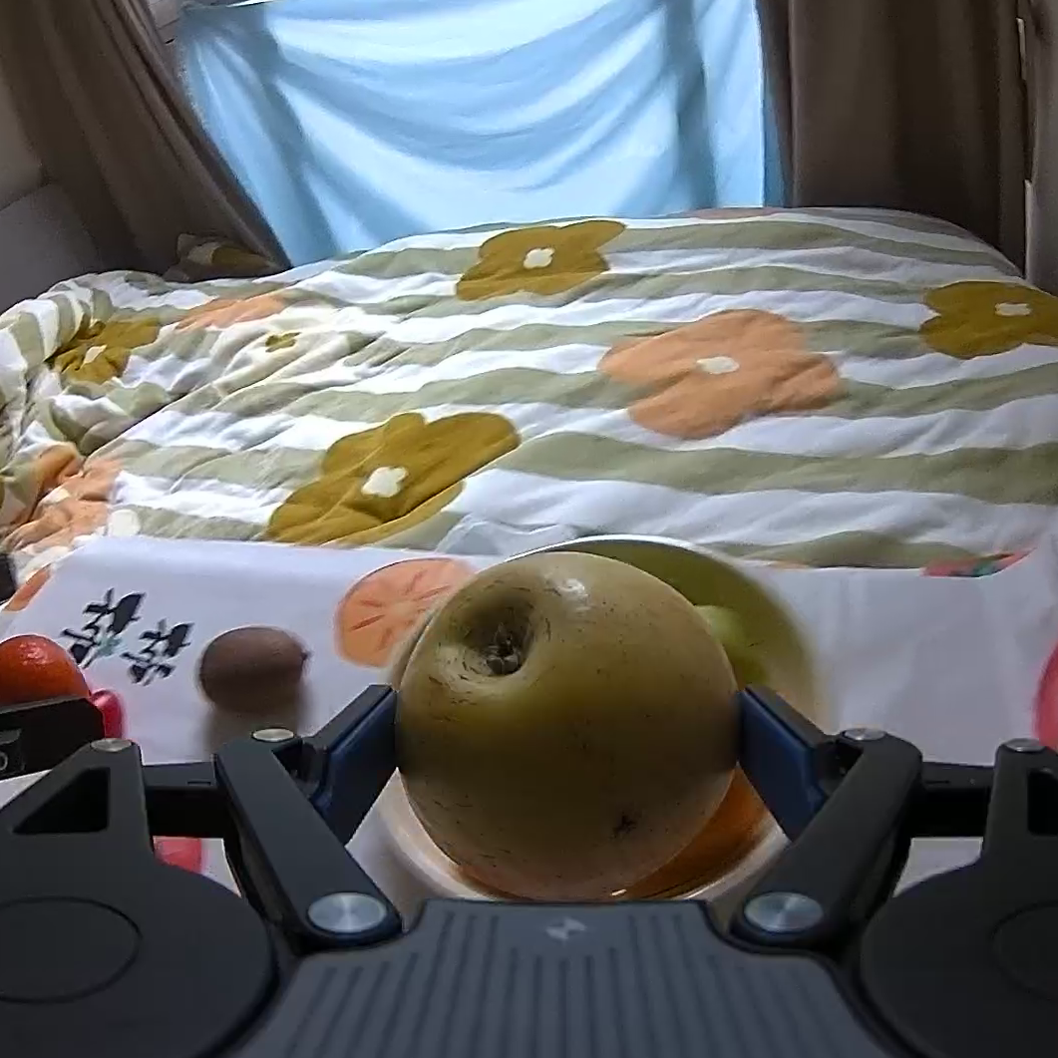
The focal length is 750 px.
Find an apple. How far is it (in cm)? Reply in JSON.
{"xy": [565, 693], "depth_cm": 10.9}
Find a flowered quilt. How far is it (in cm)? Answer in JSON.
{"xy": [810, 387], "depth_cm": 82.0}
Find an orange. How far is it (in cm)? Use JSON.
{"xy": [29, 666], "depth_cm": 16.6}
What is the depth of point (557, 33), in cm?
129.9
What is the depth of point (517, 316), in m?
1.074
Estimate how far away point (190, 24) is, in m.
1.312
